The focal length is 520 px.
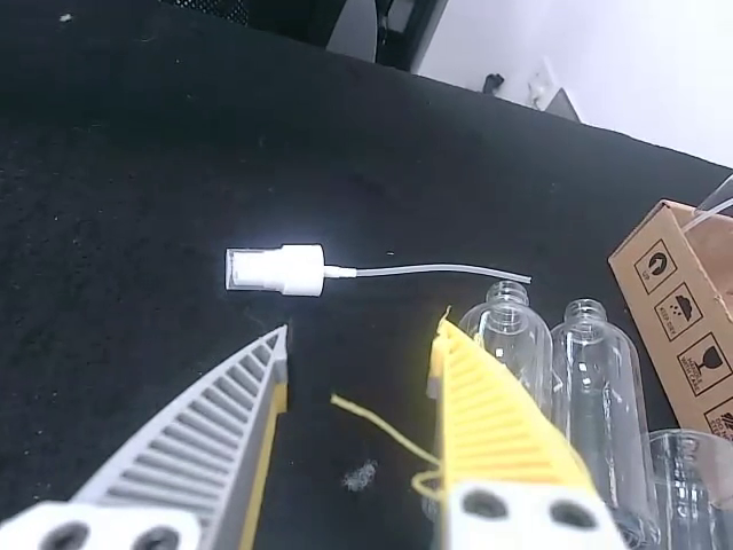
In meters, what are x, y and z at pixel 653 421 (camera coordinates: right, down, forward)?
(0.145, 0.074, 0.253)

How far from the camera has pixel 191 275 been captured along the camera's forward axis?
22.8 centimetres

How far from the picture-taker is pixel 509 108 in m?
0.418

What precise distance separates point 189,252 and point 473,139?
0.226m

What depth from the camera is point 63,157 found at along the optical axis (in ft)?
0.824

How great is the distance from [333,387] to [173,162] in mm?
146

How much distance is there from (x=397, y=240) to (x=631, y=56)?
1306mm

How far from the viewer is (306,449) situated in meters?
0.194

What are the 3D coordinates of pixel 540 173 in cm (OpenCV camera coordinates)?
(13.1, -6.7, 36.8)

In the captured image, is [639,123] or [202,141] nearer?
[202,141]

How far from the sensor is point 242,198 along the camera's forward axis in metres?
0.268

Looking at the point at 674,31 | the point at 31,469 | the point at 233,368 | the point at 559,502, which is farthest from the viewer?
the point at 674,31

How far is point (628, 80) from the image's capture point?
128.1 cm

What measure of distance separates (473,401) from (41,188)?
0.218 m

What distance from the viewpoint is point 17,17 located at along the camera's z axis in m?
0.314

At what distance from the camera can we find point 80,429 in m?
0.176

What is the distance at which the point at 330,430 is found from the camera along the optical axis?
201 millimetres

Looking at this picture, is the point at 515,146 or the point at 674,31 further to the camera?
the point at 674,31

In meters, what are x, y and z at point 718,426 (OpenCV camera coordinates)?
(0.165, 0.072, 0.236)

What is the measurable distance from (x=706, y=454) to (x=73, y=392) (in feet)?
0.744

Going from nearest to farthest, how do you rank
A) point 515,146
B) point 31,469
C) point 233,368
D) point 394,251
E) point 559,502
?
point 559,502, point 233,368, point 31,469, point 394,251, point 515,146

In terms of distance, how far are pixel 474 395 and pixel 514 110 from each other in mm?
358
